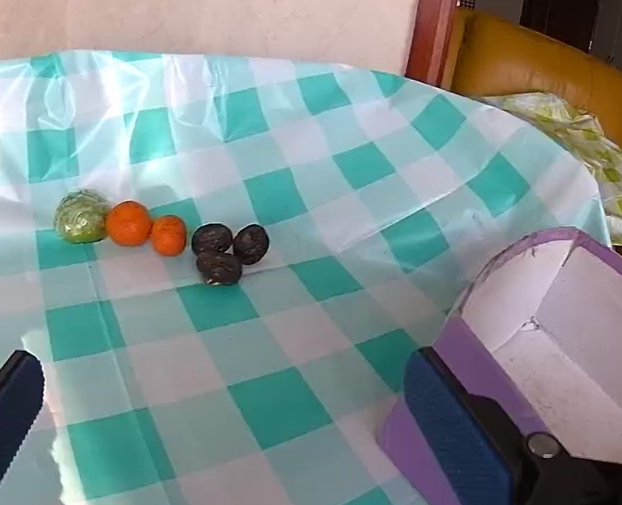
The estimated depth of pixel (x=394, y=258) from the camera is 456 millimeters.
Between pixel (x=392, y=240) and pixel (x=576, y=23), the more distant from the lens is pixel (x=576, y=23).
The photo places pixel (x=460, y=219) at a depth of 446 millimeters.
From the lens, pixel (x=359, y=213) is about 471 millimeters away.
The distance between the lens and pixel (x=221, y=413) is 275 millimeters.
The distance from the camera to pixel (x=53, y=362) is 268 millimeters.
